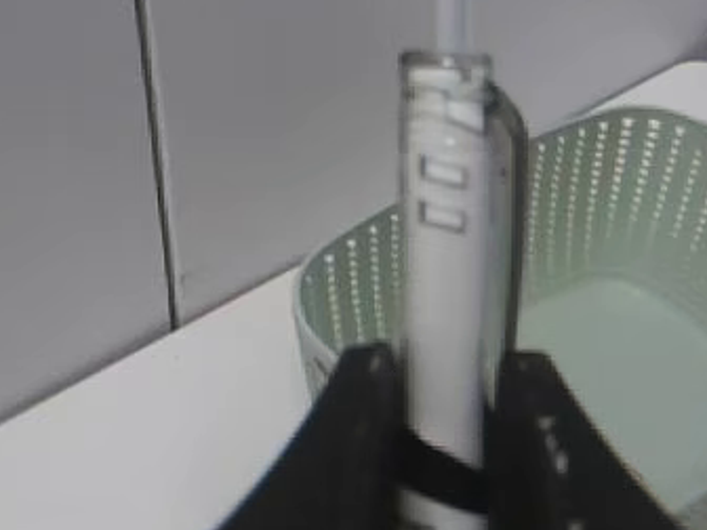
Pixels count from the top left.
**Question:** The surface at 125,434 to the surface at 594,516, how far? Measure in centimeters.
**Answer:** 36.7

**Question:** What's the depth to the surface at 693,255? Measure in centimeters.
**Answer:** 46.1

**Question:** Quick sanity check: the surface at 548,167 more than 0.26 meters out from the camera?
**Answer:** yes

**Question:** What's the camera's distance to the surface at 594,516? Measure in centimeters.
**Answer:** 8.4

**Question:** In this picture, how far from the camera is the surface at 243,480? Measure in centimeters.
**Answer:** 41.7

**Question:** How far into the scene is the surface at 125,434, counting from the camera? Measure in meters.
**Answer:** 0.431

